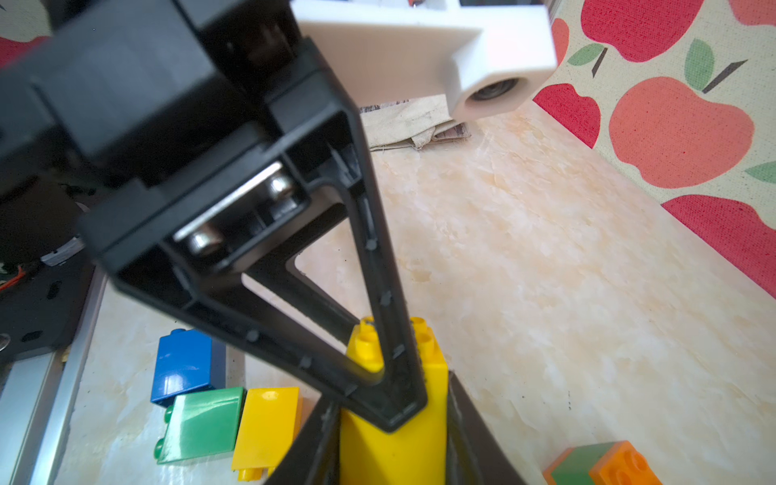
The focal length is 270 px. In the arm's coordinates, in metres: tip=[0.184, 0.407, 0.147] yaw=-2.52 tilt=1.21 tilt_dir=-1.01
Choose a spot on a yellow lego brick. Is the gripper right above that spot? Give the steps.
Yellow lego brick: at (270, 421)
Where the gripper would land: (359, 444)
Error right in the picture ≈ -0.058 m
Error up in the picture ≈ 0.005 m
Picture right, in the arm's axes = (cos(yaw), sin(yaw)) = (cos(-2.52), sin(-2.52)) = (-0.813, -0.582)
Picture up, in the arm's axes = (-sin(yaw), cos(yaw)) = (0.582, -0.813)
Move = error right × picture right + error up × picture up = -0.058 × (-0.813, -0.582) + 0.005 × (0.582, -0.813) = (0.050, 0.030) m
Goal = tip + move = (0.184, 0.407) + (0.050, 0.030) = (0.234, 0.437) m
Distance to move = √(0.050² + 0.030²) = 0.058 m
Lined up (within 0.02 m)? 0.058 ≥ 0.02, so no
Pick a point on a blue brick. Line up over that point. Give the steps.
Blue brick: at (190, 369)
Where the gripper would land: (359, 444)
Error right in the picture ≈ -0.117 m
Error up in the picture ≈ 0.029 m
Picture right, in the arm's axes = (cos(yaw), sin(yaw)) = (cos(-2.52), sin(-2.52)) = (-0.813, -0.582)
Picture up, in the arm's axes = (-sin(yaw), cos(yaw)) = (0.582, -0.813)
Move = error right × picture right + error up × picture up = -0.117 × (-0.813, -0.582) + 0.029 × (0.582, -0.813) = (0.112, 0.045) m
Goal = tip + move = (0.184, 0.407) + (0.112, 0.045) = (0.296, 0.452) m
Distance to move = √(0.112² + 0.045²) = 0.121 m
Lined up before moving (within 0.02 m)? 0.121 ≥ 0.02, so no
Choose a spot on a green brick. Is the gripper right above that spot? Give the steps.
Green brick: at (203, 415)
Where the gripper would land: (359, 444)
Error right in the picture ≈ -0.097 m
Error up in the picture ≈ 0.007 m
Picture right, in the arm's axes = (cos(yaw), sin(yaw)) = (cos(-2.52), sin(-2.52)) = (-0.813, -0.582)
Picture up, in the arm's axes = (-sin(yaw), cos(yaw)) = (0.582, -0.813)
Move = error right × picture right + error up × picture up = -0.097 × (-0.813, -0.582) + 0.007 × (0.582, -0.813) = (0.083, 0.051) m
Goal = tip + move = (0.184, 0.407) + (0.083, 0.051) = (0.267, 0.458) m
Distance to move = √(0.083² + 0.051²) = 0.097 m
Lined up (within 0.02 m)? 0.097 ≥ 0.02, so no
